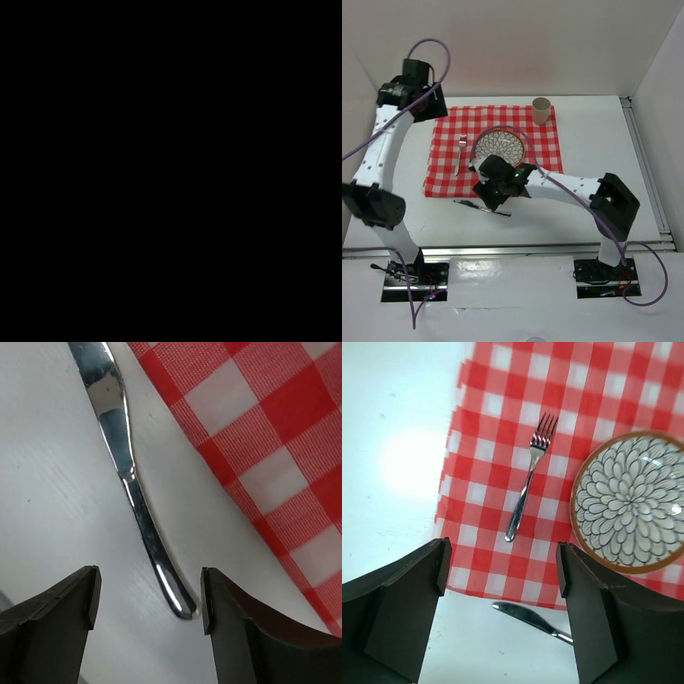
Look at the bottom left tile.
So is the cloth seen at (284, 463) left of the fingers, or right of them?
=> Looks like right.
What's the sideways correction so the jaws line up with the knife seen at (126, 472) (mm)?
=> Close to 17 mm left.
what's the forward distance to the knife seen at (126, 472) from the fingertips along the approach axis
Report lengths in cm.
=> Approximately 7.6 cm.
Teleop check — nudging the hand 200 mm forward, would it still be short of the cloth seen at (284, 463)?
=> nope
